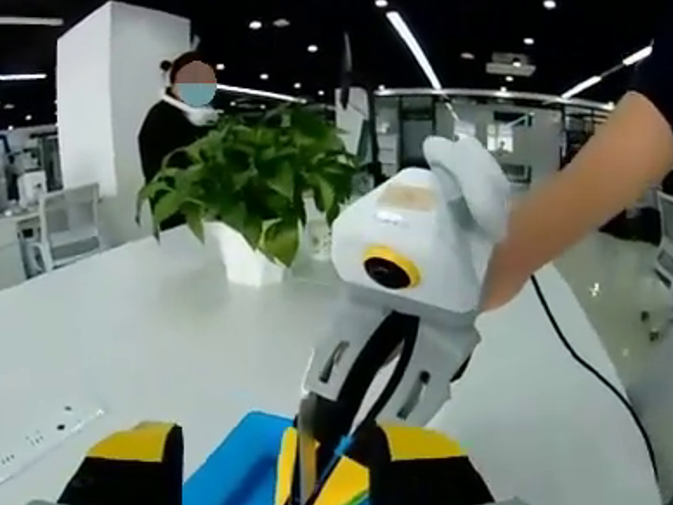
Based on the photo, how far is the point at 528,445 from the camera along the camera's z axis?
0.28 meters

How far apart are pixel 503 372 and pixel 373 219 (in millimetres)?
347

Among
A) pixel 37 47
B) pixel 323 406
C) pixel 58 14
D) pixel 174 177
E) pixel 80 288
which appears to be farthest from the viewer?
pixel 37 47

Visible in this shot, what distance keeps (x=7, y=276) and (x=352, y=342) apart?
2.52m

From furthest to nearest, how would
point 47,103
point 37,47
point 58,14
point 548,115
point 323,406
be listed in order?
point 548,115 > point 47,103 > point 37,47 > point 58,14 > point 323,406

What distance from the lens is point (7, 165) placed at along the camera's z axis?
3.71m

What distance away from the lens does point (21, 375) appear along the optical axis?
1.076 ft

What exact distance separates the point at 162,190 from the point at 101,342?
0.28m

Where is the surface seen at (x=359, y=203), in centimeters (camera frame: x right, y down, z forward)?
(1.0, -2.1, 15.8)

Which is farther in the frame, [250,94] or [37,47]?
[250,94]

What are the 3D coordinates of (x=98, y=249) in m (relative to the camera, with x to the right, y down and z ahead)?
(-1.575, -0.032, 2.069)

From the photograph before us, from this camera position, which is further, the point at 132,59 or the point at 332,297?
the point at 132,59

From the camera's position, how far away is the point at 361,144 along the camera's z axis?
1.88 meters

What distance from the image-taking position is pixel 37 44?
2514mm

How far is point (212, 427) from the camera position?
0.31m

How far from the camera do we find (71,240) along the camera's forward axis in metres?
1.91

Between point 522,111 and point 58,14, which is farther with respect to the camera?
point 522,111

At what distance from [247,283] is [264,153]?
25.2cm

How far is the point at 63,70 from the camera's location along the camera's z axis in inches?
97.40

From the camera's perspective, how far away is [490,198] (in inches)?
5.66

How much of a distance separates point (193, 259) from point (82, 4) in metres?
3.29

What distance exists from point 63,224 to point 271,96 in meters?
4.14

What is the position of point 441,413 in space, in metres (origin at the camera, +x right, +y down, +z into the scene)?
(0.111, 0.159, 0.334)
